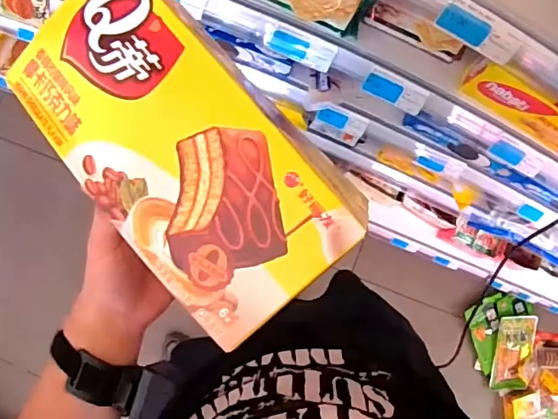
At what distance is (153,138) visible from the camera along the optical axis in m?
0.282

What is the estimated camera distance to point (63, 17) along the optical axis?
0.938 feet

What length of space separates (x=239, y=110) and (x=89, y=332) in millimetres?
212

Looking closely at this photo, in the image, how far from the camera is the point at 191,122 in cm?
27.7

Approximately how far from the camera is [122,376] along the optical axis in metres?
0.375

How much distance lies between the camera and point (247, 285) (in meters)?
0.281

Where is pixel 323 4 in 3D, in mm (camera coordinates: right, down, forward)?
(44, -237, 570)

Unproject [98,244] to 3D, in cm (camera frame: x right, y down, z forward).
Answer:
(-13.1, 2.2, 36.1)

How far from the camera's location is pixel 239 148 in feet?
0.896

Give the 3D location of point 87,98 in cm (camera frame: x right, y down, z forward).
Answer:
(-11.4, -6.6, 28.9)

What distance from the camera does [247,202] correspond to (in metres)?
0.275

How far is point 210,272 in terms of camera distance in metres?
0.284

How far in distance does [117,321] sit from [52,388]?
7.7 centimetres

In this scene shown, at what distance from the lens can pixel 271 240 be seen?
0.275 metres
